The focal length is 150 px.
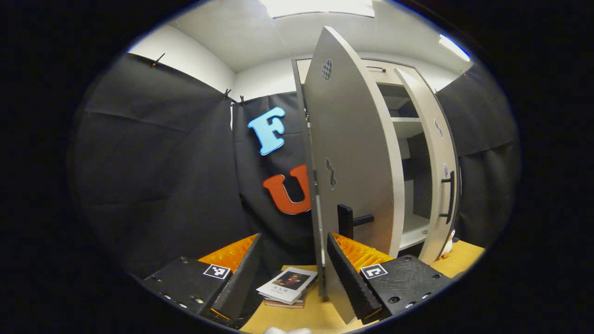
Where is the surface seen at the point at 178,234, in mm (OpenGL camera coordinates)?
(-517, -331, -437)

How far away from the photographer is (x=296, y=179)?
879mm

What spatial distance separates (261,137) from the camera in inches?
36.94

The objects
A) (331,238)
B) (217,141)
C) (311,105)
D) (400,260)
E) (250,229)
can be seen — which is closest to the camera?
(400,260)

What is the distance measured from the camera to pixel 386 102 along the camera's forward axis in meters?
0.484

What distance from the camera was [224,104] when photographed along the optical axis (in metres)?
0.841

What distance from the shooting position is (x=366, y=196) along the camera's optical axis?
14.4 cm

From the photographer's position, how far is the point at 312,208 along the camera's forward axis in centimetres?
33.7

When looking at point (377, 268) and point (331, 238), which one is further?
point (331, 238)

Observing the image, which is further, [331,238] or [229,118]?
[229,118]

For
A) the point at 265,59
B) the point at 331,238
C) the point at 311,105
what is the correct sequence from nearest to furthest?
the point at 331,238 → the point at 311,105 → the point at 265,59

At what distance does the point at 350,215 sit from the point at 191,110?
0.851 metres

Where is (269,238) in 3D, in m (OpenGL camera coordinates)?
(-0.174, -0.523, -0.877)

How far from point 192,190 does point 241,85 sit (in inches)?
55.13

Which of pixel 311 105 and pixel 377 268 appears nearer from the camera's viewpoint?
pixel 377 268

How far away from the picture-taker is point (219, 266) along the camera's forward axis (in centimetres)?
7.2

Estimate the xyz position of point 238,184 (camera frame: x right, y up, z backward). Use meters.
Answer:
(-0.370, -0.114, -0.901)

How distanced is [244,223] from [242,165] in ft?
1.393

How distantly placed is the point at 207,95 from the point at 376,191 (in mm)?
983

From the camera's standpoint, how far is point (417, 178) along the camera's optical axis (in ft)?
1.660

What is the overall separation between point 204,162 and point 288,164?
49.0 cm

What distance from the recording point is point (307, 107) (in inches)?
14.17

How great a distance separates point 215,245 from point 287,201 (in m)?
0.519
